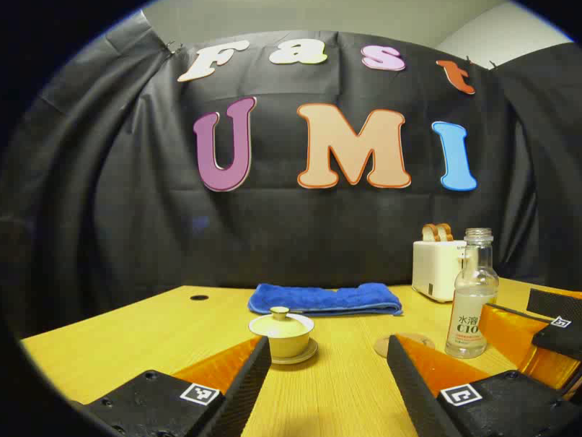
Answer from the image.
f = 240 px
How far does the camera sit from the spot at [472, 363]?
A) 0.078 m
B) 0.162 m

B

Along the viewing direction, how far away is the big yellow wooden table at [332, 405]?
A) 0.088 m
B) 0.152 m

B

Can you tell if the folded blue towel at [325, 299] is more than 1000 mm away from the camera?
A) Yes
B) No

B

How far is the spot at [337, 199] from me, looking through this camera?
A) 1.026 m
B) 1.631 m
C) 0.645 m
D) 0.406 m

C

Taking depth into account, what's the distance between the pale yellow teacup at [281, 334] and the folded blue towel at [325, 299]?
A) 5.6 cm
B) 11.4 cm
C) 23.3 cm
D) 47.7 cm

C

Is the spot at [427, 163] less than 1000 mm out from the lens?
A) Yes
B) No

A

